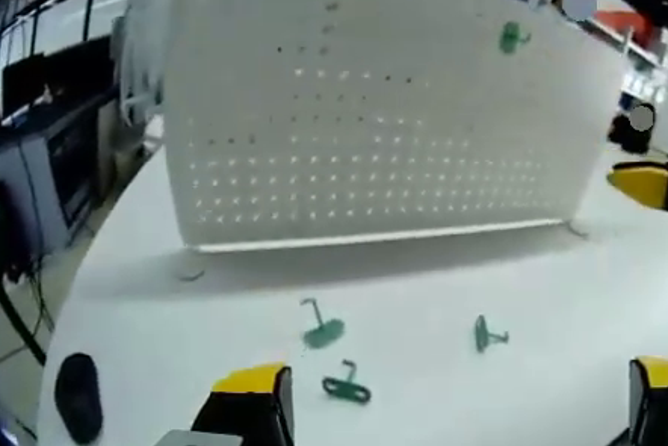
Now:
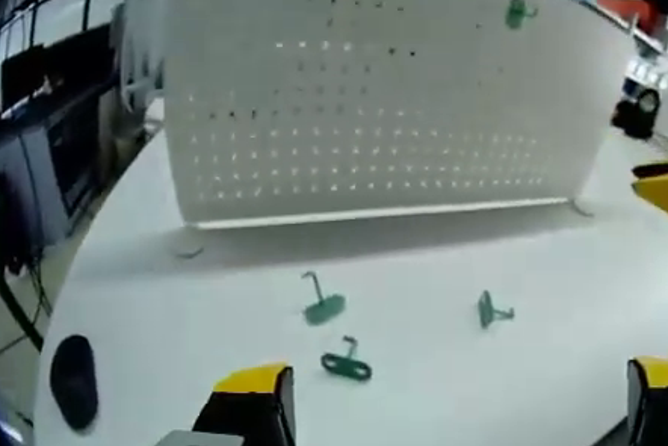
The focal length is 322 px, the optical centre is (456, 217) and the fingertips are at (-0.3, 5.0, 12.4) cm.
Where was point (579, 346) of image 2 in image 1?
[575, 365]
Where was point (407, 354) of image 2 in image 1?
[405, 377]
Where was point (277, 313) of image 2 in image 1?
[276, 337]
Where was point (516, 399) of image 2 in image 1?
[512, 419]
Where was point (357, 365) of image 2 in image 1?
[357, 388]
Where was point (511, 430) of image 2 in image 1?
out of view
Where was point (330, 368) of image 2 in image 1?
[330, 391]
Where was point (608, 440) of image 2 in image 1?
out of view
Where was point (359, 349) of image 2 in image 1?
[358, 373]
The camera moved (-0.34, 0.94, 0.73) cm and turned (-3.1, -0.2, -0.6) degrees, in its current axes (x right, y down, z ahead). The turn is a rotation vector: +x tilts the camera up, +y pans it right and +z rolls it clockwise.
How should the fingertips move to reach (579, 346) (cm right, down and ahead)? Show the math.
Same point in image 1: (575, 365)
Lens distortion: too large to triangulate
Depth by eye ≈ 32.5 cm
Right of the camera ≈ 13.9 cm
Down from the camera ≈ 14.7 cm
From the fingertips = (right, down, depth) - fingertips = (13.9, 14.7, 32.5) - (-0.3, 5.0, 12.4) = (14.2, 9.7, 20.1) cm
Is that point where the fingertips would close? no
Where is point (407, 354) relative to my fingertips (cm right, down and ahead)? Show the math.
Same point in image 1: (405, 377)
Lens distortion: too large to triangulate
Depth by eye ≈ 27.7 cm
Right of the camera ≈ -4.6 cm
Down from the camera ≈ 12.7 cm
From the fingertips = (right, down, depth) - fingertips = (-4.6, 12.7, 27.7) - (-0.3, 5.0, 12.4) = (-4.3, 7.7, 15.3) cm
Is that point where the fingertips would close? no
